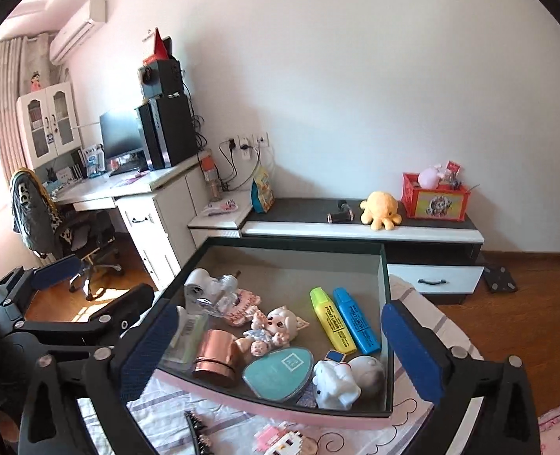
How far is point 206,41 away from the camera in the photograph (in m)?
1.020

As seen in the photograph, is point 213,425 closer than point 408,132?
Yes

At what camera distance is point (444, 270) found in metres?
0.924

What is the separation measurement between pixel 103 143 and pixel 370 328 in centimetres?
189.8

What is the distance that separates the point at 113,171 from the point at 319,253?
5.701 ft

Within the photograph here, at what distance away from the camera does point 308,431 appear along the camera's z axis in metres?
0.167

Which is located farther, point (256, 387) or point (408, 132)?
point (408, 132)

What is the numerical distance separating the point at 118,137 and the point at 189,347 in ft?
5.309

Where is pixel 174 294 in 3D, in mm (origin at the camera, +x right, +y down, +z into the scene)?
(-143, 91, 298)

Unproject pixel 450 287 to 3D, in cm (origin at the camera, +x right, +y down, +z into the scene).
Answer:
(85.4, 29.3, 96.7)

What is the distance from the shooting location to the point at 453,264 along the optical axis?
89.7 centimetres

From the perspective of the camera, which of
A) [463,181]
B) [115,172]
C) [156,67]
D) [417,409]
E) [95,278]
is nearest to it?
[417,409]

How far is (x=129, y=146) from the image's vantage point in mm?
1289

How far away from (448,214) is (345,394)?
45.32 inches

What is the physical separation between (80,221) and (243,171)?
1182 mm

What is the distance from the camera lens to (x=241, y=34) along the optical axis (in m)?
0.974

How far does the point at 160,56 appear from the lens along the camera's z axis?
0.900 meters

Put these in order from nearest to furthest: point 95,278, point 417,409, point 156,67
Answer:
point 417,409
point 156,67
point 95,278

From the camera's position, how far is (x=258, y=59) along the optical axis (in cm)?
103.5

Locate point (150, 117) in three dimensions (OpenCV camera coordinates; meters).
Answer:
(-0.628, -0.544, 0.971)

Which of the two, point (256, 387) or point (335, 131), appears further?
point (335, 131)

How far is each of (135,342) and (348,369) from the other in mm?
165

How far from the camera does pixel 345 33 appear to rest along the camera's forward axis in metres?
0.867
